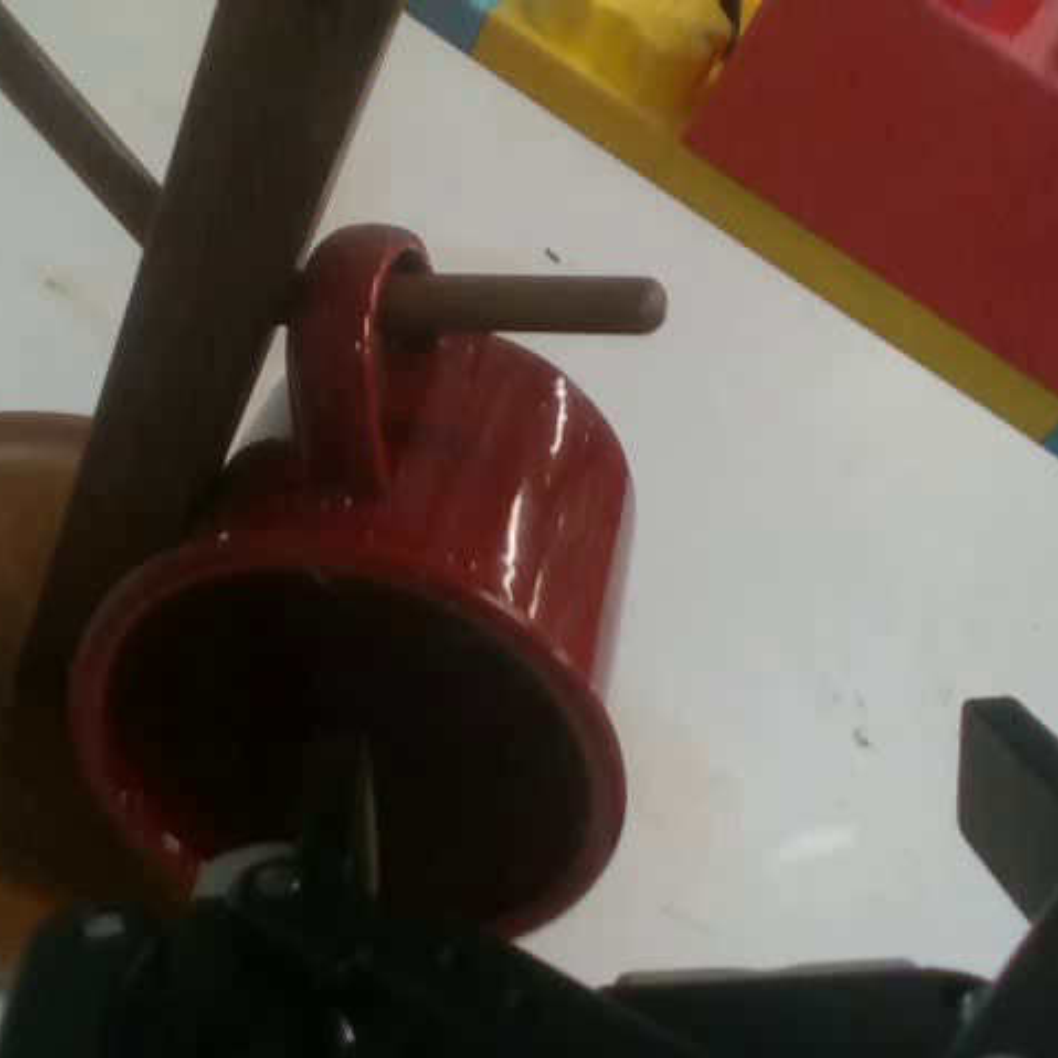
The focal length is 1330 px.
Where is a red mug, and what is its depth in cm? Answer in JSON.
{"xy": [398, 573], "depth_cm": 20.9}
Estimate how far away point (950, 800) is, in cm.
41.8
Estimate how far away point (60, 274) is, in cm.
41.6
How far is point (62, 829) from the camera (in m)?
0.288
